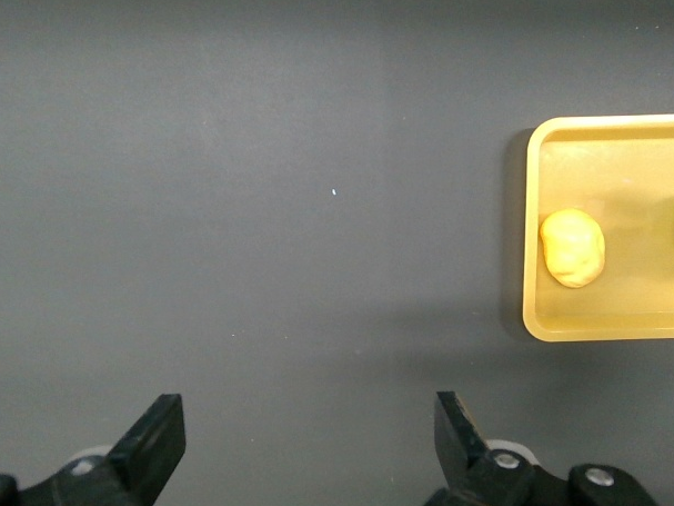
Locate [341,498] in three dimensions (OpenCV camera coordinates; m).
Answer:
(0.006, 0.330, 0.571)

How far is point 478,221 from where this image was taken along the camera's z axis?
528 millimetres

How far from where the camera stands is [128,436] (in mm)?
122

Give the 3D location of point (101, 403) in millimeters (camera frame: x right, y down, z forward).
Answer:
(-308, 196, 556)

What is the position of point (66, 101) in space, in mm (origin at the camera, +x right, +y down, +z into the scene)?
(-324, -180, 512)

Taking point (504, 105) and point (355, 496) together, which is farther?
point (355, 496)

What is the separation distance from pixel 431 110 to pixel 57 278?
0.506m

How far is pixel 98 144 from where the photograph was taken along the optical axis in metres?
0.518

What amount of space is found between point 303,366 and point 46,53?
1.593ft

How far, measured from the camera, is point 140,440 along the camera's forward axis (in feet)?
0.389

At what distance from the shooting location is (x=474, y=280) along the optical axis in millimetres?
536

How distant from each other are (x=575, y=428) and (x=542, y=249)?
0.246 m

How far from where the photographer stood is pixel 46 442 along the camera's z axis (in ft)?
1.846

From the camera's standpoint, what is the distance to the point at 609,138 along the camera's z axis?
507mm

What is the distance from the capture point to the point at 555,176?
51.6 centimetres

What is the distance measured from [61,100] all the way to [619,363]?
2.511 feet

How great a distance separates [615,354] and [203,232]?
545 mm

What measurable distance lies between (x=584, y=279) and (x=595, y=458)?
0.856 feet

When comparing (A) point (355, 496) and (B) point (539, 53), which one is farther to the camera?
(A) point (355, 496)

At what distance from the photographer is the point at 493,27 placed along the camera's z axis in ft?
1.645

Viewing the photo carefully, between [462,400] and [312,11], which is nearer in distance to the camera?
[312,11]
